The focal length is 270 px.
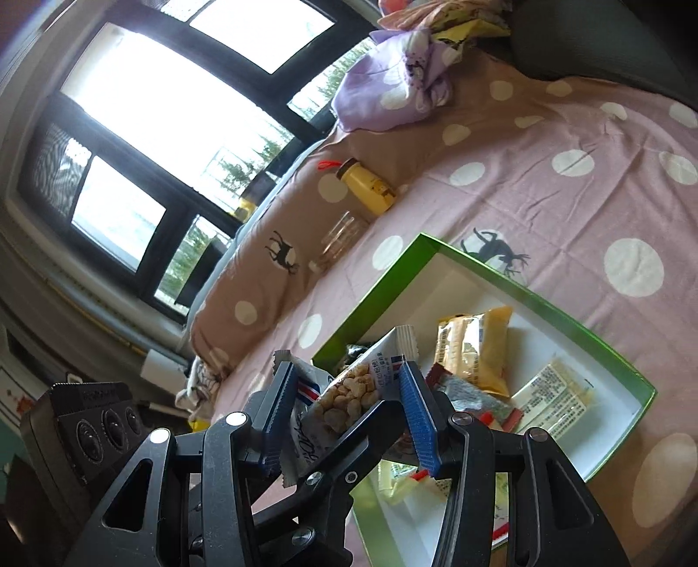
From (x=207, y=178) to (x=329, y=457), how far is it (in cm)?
139.8

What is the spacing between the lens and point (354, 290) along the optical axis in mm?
467

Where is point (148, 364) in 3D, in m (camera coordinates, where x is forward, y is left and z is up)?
(1.009, 0.950, -0.316)

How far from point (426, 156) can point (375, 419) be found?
58.3cm

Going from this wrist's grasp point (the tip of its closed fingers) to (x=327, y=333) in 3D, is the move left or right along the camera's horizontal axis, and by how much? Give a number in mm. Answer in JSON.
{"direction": "left", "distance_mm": 34}

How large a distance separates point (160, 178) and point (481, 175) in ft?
4.295

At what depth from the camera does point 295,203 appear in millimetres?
604

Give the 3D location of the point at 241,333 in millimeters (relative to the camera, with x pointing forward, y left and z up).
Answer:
(727, 302, -100)

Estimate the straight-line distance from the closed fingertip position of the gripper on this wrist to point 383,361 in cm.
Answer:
2.2

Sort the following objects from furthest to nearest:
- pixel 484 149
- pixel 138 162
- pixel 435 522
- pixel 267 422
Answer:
pixel 138 162 → pixel 484 149 → pixel 435 522 → pixel 267 422

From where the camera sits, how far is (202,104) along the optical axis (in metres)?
0.909

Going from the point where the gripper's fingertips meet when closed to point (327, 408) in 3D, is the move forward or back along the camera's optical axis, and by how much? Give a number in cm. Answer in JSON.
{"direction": "back", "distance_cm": 2.2}

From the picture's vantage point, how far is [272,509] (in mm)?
70

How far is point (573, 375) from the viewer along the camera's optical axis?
13.9cm

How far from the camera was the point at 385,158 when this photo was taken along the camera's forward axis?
52.7cm

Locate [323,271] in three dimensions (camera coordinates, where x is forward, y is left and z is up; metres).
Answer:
(0.597, 0.051, 0.061)

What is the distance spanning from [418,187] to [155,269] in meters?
1.377

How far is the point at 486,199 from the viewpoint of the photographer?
32.6cm

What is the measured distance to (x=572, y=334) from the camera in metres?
0.128

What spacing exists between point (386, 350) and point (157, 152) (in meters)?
1.462

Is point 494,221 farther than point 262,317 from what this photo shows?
No

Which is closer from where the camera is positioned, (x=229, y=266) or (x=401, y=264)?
(x=401, y=264)

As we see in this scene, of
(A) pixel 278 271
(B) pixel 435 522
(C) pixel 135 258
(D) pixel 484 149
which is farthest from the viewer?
(C) pixel 135 258

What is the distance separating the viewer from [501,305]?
23.8cm

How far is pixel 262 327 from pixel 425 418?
693 millimetres

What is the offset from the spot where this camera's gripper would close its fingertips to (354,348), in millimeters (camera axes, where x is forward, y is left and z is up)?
(166, -7, -18)

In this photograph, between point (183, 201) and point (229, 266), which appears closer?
point (229, 266)
